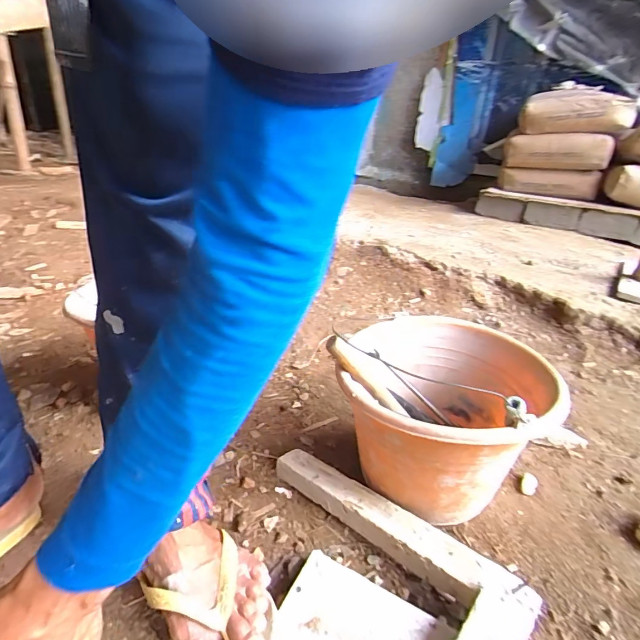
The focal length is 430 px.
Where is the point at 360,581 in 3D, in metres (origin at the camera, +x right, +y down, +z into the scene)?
(0.045, 0.291, 0.473)

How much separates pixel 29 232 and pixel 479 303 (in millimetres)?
1427

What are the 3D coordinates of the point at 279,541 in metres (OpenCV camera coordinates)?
(-0.051, 0.278, 0.534)

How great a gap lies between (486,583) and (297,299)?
417 millimetres

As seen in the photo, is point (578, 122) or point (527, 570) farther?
point (578, 122)

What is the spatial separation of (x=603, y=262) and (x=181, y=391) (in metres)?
1.583

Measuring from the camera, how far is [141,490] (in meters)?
0.242

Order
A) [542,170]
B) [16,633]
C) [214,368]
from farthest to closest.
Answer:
[542,170], [16,633], [214,368]

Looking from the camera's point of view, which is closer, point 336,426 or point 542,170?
point 336,426

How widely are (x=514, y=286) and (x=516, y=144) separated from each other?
1405 mm

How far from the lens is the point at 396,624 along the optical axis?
43.6 centimetres

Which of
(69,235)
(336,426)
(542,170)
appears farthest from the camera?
(542,170)

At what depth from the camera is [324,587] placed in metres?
0.461

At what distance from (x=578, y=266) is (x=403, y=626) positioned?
1.518 meters

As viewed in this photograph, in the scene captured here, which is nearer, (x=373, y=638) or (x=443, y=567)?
(x=373, y=638)

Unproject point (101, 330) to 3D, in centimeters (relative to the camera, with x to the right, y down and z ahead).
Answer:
(-20.3, 1.0, 39.6)

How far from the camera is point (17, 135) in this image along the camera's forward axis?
2267 mm

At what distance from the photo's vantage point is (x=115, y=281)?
364 millimetres

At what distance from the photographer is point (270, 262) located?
20.3 centimetres

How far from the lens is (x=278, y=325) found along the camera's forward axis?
222 millimetres

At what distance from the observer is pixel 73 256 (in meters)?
1.266

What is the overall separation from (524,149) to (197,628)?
2.364 metres

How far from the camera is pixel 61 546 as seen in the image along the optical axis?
247mm
